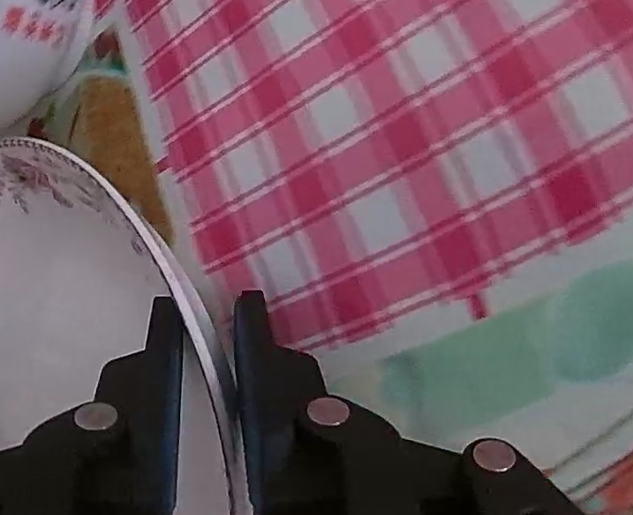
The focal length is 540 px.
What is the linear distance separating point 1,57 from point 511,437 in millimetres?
158

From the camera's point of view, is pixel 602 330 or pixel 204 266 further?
pixel 204 266

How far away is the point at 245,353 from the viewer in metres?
0.101

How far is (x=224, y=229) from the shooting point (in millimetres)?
144

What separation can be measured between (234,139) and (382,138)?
1.65 inches

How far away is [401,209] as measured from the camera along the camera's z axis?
4.81 inches

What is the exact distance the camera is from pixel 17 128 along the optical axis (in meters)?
0.188

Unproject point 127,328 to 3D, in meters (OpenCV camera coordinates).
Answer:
(-0.053, 0.021, 0.147)

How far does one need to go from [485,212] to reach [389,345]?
37 mm

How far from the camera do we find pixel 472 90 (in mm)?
113

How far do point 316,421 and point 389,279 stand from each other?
5.0 centimetres

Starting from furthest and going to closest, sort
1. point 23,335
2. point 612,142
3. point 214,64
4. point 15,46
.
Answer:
point 23,335 > point 214,64 > point 15,46 > point 612,142

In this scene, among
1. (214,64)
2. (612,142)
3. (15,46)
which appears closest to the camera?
(612,142)

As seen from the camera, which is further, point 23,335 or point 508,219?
point 23,335

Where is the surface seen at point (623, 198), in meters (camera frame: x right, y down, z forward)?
(0.065, -0.009, 0.100)

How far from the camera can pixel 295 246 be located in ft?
0.441

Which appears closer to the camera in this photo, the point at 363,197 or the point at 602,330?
the point at 602,330

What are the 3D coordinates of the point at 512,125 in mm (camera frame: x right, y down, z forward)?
(43, -26, 110)

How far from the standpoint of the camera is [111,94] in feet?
0.534

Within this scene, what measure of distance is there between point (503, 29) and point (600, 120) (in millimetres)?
30

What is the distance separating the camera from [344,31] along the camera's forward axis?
0.126 meters

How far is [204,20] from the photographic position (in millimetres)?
145

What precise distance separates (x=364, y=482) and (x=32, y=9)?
13.8 cm
